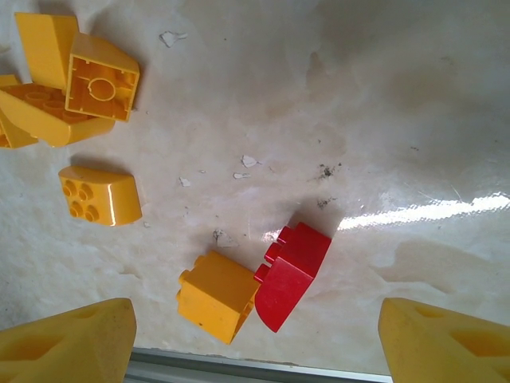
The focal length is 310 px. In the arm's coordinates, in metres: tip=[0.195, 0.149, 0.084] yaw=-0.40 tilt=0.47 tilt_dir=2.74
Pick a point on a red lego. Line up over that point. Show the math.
Red lego: at (291, 276)
Spot straight below the gripper: (326, 205)
Error right in the picture ≈ -0.006 m
Error up in the picture ≈ -0.022 m
Picture right, in the arm's axes = (cos(yaw), sin(yaw)) = (cos(-0.40), sin(-0.40)) = (0.921, -0.389)
Picture up, in the arm's axes = (-sin(yaw), cos(yaw)) = (0.389, 0.921)
Move = error right × picture right + error up × picture up = -0.006 × (0.921, -0.389) + (-0.022) × (0.389, 0.921) = (-0.014, -0.018) m
New position = tip + move = (0.195, 0.149) + (-0.014, -0.018) = (0.181, 0.131) m
Distance to move = √((-0.014)² + (-0.018)²) = 0.023 m
Lined up before the move (within 0.02 m)? 0.023 ≥ 0.02, so no
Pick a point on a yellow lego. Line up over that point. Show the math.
Yellow lego: at (215, 294)
Spot straight below the gripper: (326, 205)
Error right in the picture ≈ -0.049 m
Error up in the picture ≈ -0.052 m
Picture right, in the arm's axes = (cos(yaw), sin(yaw)) = (cos(-0.40), sin(-0.40)) = (0.921, -0.389)
Picture up, in the arm's axes = (-sin(yaw), cos(yaw)) = (0.389, 0.921)
Move = error right × picture right + error up × picture up = -0.049 × (0.921, -0.389) + (-0.052) × (0.389, 0.921) = (-0.065, -0.029) m
New position = tip + move = (0.195, 0.149) + (-0.065, -0.029) = (0.130, 0.120) m
Distance to move = √((-0.065)² + (-0.029)²) = 0.071 m
Lined up before the move (within 0.02 m)? 0.071 ≥ 0.02, so no
